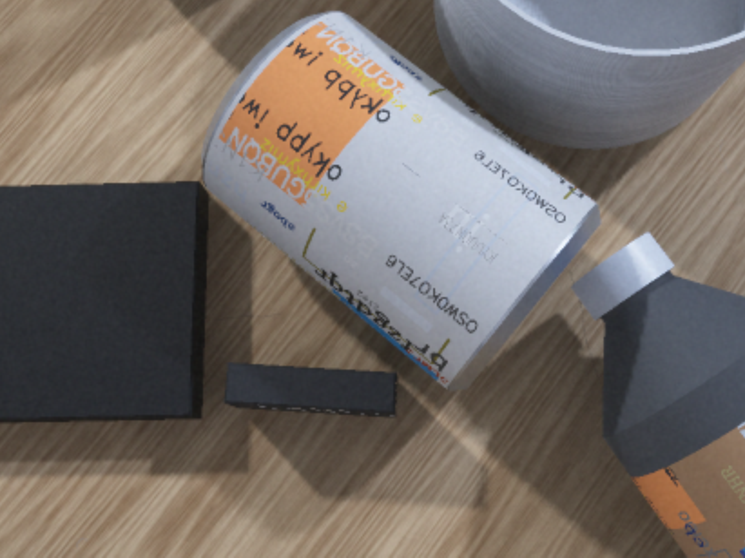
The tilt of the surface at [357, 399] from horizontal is 2 deg.
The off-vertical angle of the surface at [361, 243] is 51 deg.
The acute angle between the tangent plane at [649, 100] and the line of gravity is 2 deg.
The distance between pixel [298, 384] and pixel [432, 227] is 7.3 centimeters.
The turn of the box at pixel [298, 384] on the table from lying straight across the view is 4 deg.
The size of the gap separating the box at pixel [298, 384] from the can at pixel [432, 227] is 0.6 centimeters.
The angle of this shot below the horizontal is 78 deg.
